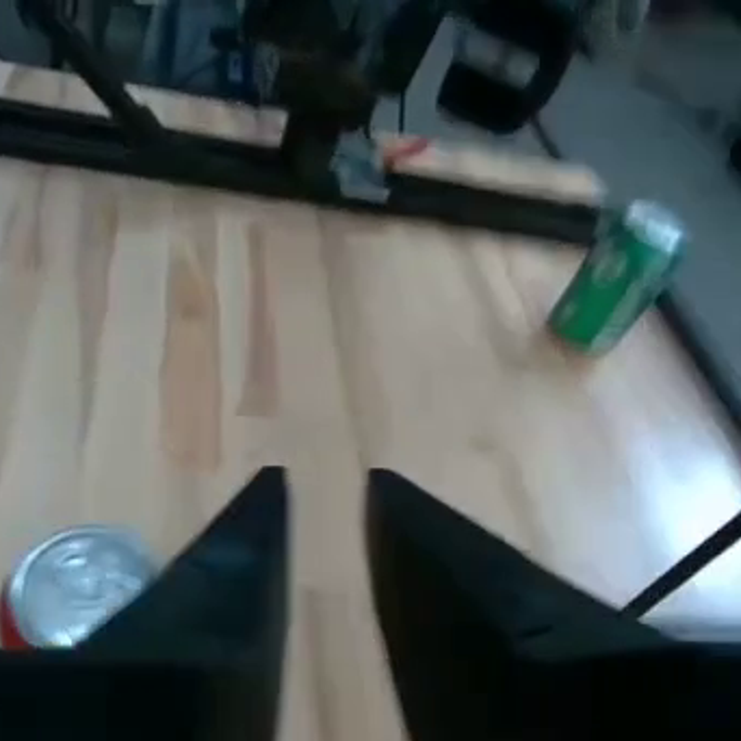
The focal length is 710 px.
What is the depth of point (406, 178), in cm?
73.1
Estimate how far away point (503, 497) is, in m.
0.490
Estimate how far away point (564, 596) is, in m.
0.067
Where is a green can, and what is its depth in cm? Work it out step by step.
Location: (633, 258)
Edges: (577, 345), (665, 208)
Size in pixels = √((665 - 577)² + (345 - 208)²) = 163 px
Actual size ≈ 13.0 cm
Depth = focal length · actual size / size in pixels = 710 · 13.0 / 163 = 56.6 cm
